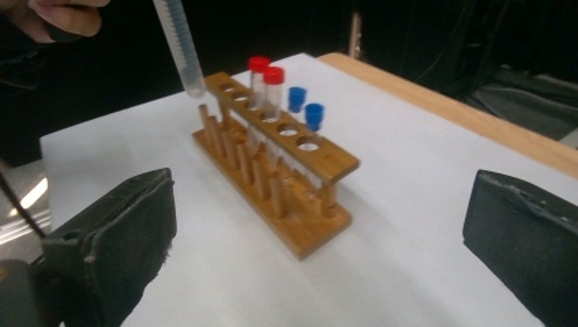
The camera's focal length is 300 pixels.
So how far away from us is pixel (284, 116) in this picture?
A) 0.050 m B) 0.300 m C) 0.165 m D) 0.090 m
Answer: B)
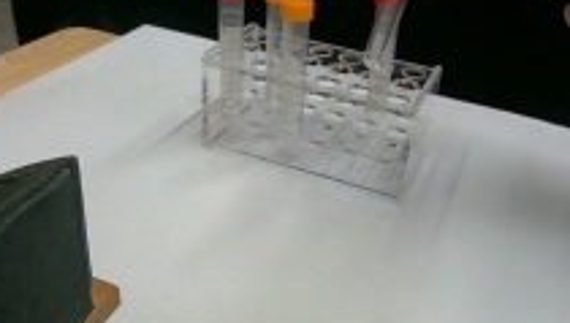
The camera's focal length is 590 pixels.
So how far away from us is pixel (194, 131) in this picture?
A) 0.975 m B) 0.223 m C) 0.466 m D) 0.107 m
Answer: C)
